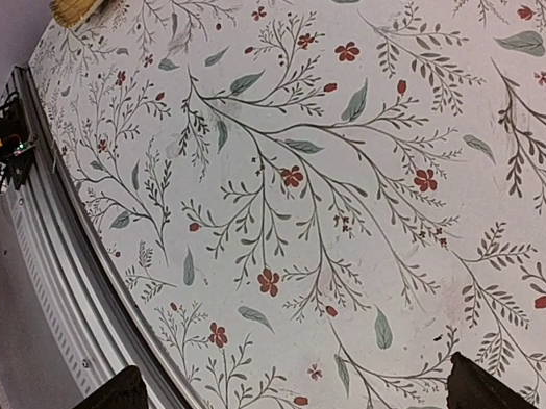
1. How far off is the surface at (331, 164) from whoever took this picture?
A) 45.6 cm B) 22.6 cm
B) 22.6 cm
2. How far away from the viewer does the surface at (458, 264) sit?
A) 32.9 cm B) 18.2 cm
B) 18.2 cm
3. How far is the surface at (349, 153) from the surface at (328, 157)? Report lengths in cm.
1.4 cm
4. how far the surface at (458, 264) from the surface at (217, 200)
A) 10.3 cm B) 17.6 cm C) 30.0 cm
B) 17.6 cm
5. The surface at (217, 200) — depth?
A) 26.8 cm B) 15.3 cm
A) 26.8 cm
